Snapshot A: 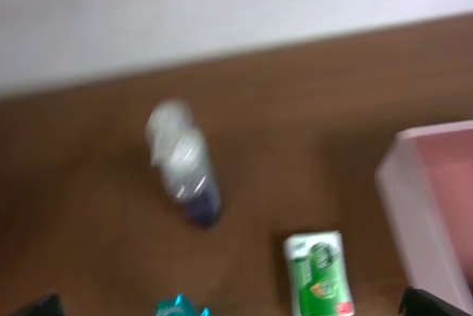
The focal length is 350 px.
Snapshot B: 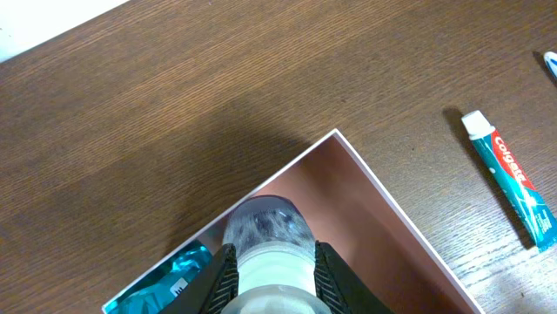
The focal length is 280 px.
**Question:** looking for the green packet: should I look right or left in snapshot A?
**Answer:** Right.

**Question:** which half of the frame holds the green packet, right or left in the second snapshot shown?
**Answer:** Left.

